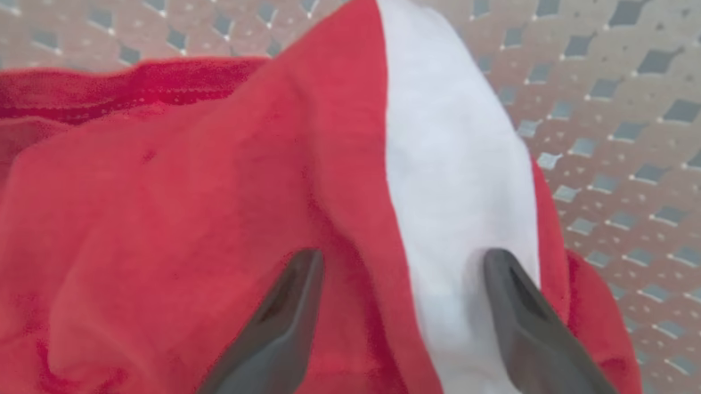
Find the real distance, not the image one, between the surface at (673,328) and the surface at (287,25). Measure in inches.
5.4
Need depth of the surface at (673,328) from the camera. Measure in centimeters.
10.0
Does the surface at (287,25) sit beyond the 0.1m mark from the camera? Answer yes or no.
yes
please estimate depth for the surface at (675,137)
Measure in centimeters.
8.2
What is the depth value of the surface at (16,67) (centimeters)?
12.0
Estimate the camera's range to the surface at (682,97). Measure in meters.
0.078
